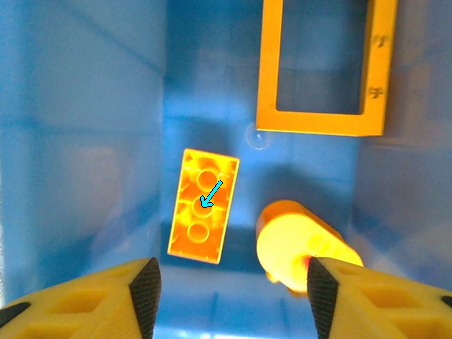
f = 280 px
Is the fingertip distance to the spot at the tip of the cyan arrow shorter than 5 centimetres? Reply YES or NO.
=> NO
